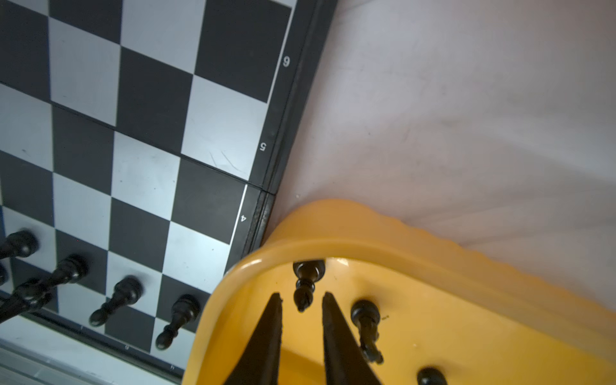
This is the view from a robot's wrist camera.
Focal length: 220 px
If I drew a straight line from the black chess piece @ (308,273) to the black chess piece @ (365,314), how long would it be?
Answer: About 0.045 meters, straight-line.
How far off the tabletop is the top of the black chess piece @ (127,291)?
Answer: Its top is 0.044 meters up.
